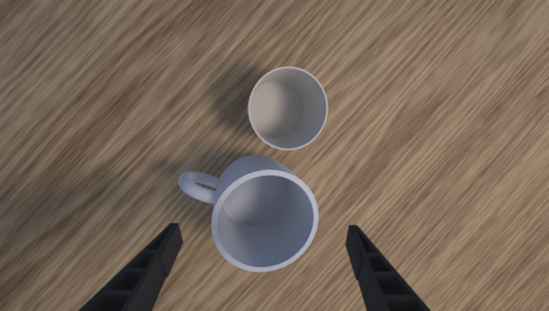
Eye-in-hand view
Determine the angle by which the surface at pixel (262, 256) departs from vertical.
About 0 degrees
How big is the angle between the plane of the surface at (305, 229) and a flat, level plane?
About 90 degrees
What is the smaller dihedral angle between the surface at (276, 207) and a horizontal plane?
About 0 degrees
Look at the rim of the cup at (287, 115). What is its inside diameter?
About 0.064 m
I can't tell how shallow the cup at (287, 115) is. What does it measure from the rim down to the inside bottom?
About 0.049 m
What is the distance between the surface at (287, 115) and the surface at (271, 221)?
About 0.116 m
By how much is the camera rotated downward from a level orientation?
About 75 degrees
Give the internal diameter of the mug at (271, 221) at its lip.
About 0.077 m
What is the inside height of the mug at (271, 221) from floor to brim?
About 0.071 m
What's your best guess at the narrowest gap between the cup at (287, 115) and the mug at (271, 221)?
About 0.014 m
